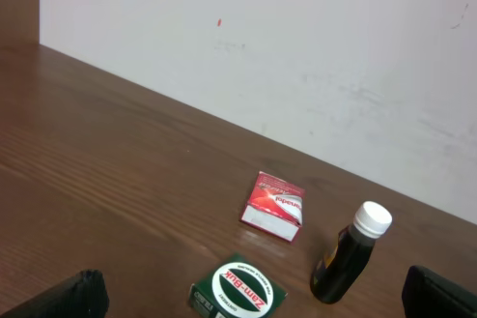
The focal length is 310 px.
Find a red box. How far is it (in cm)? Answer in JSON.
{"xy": [274, 207], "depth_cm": 37.2}
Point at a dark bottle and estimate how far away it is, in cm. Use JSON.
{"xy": [338, 269], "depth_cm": 30.1}
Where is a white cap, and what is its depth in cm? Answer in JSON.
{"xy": [373, 216], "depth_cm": 27.7}
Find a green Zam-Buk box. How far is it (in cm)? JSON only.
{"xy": [236, 297], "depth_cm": 25.8}
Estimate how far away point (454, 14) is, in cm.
45.4
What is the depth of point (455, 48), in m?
0.474
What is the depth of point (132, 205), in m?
0.346
